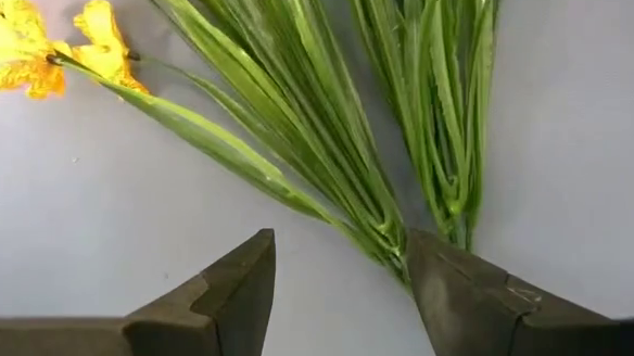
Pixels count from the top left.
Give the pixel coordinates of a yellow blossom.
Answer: (35, 43)
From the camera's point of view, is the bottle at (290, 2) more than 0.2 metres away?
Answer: I don't see the bottle anywhere in the frame.
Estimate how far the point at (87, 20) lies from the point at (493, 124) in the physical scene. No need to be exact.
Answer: About 0.15 metres.
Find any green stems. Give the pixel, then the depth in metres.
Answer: (318, 147), 0.11 metres
